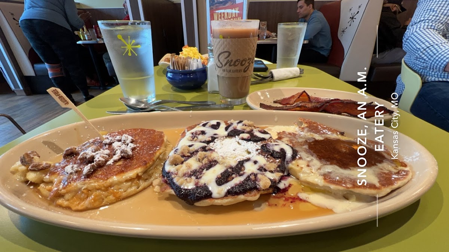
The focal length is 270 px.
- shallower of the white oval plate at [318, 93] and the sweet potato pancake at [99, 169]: The sweet potato pancake
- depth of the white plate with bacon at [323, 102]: 33.3 cm
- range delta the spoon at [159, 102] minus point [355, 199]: 14.8 cm
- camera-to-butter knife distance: 35.8 cm
